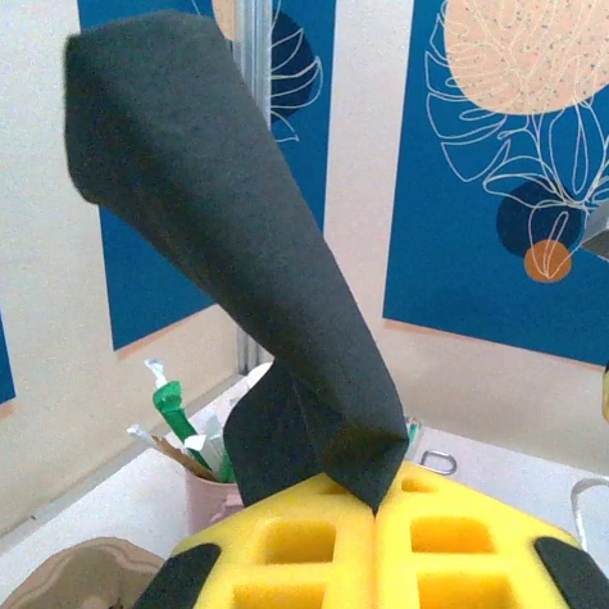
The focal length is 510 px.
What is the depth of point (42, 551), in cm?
49.1
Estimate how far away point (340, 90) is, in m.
0.73
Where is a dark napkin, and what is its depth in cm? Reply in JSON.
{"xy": [172, 148], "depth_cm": 6.1}
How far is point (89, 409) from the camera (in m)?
0.61
